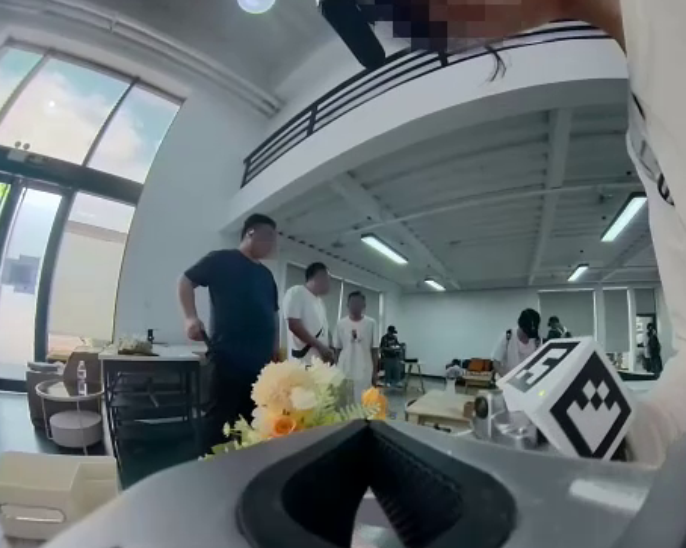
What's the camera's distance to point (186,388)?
Roughly 158 centimetres
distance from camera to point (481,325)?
Roughly 475 centimetres
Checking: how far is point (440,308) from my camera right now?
Roughly 541 centimetres
